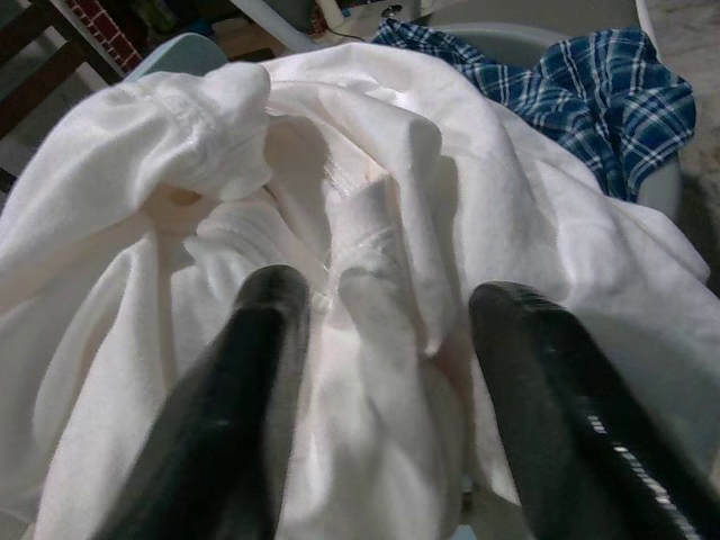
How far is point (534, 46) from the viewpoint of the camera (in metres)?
0.297

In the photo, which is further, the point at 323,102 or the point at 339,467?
the point at 323,102

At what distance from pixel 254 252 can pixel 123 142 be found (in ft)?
0.184

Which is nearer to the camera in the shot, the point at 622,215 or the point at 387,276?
the point at 387,276

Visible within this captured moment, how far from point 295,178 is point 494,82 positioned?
18.4cm

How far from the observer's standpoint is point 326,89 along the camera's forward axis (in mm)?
174

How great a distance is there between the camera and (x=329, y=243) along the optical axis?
150mm

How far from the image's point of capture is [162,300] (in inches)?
5.50

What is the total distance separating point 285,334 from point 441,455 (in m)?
0.060

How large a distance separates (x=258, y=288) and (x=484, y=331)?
5.1 cm

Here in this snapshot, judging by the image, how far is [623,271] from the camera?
14.7cm

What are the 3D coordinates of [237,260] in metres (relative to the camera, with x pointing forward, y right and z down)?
(0.148, -0.039, -0.003)

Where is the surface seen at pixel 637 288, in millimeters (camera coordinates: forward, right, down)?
(146, 93, 7)

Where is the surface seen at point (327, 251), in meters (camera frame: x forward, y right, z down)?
(0.151, -0.009, -0.006)

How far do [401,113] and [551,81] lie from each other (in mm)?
160

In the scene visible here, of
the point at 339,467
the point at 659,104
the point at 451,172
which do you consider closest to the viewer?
the point at 339,467

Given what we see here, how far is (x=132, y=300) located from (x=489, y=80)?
0.252m

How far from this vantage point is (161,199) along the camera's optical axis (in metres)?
0.158

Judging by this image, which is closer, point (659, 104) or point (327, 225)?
point (327, 225)

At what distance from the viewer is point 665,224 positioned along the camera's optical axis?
6.72 inches

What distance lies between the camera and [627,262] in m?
0.149

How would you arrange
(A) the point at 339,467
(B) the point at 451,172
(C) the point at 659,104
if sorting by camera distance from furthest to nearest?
(C) the point at 659,104
(B) the point at 451,172
(A) the point at 339,467

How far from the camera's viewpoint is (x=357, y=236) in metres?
0.125
